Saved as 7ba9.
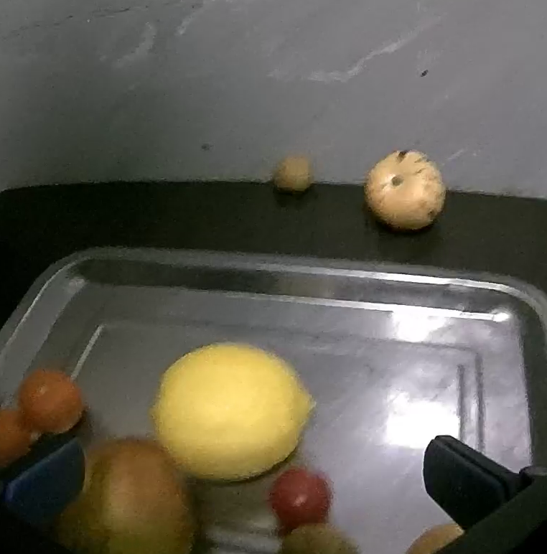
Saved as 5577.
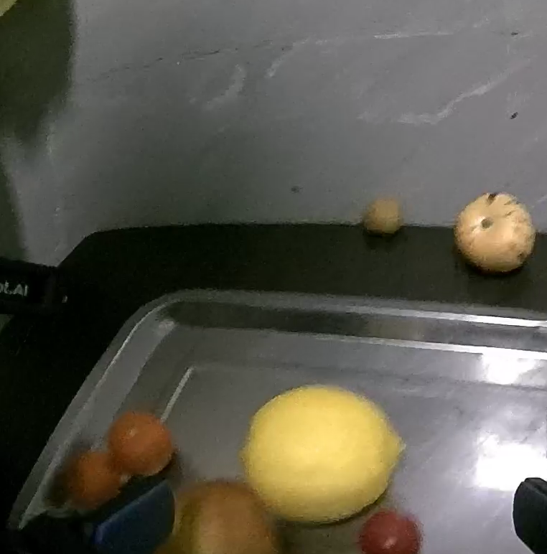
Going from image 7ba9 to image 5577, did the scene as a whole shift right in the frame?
Yes
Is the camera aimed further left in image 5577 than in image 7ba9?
Yes
